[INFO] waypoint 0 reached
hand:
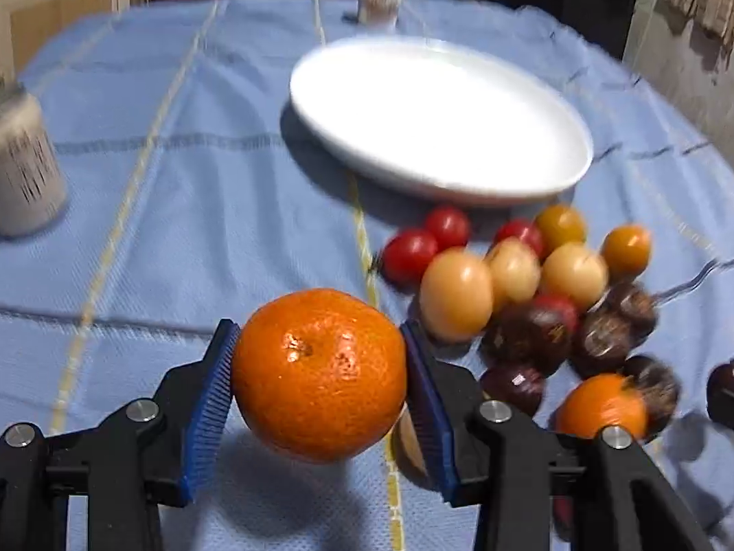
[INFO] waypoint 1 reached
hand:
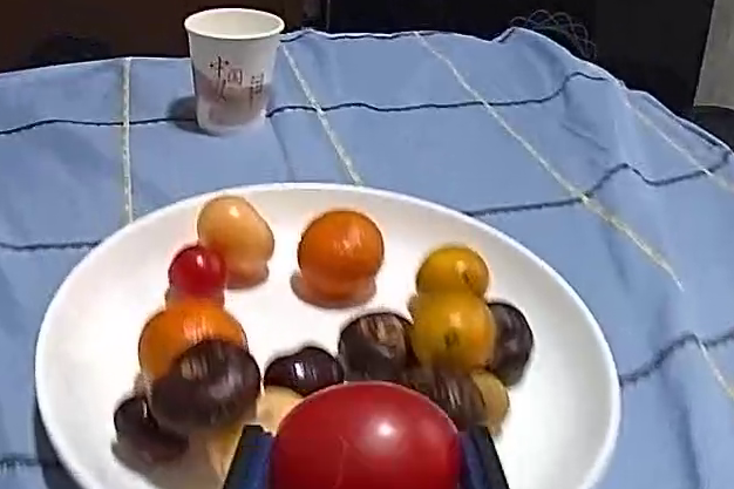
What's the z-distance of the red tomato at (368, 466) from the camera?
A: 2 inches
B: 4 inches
B
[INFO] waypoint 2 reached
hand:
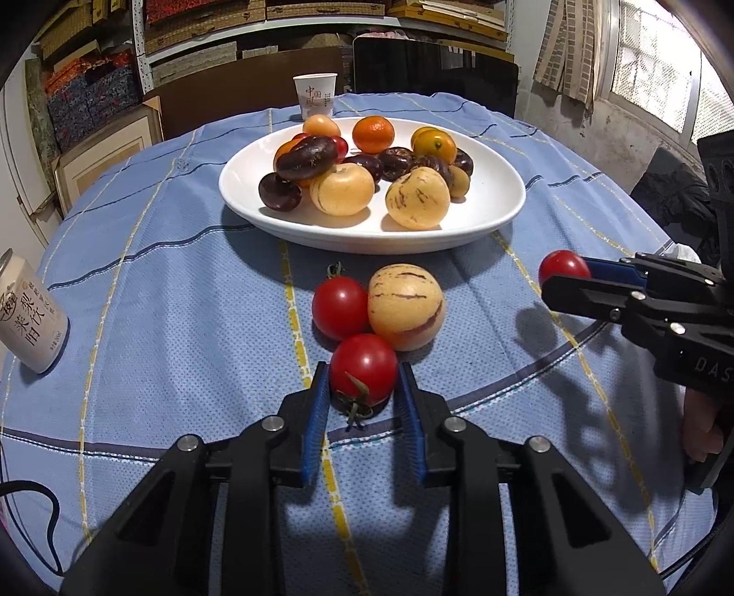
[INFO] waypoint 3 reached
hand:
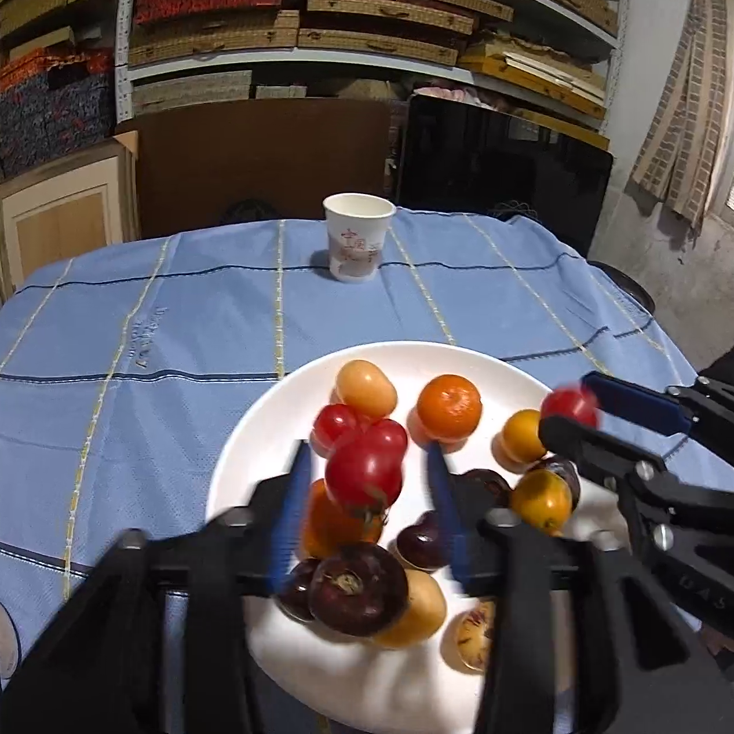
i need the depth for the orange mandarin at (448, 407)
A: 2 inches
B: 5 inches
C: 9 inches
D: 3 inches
C
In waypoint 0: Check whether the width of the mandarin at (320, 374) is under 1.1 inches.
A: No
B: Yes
A
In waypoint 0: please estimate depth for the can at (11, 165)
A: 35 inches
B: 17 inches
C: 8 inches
C
